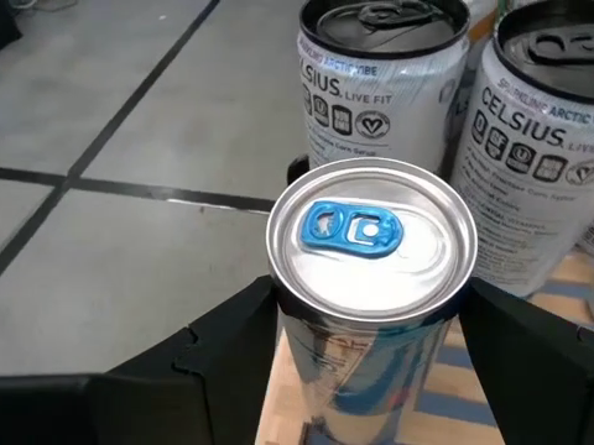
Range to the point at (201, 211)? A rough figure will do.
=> 155cm
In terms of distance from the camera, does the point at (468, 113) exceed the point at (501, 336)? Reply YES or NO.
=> YES
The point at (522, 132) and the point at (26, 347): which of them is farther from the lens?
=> The point at (26, 347)
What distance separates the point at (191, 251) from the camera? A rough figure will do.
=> 143cm
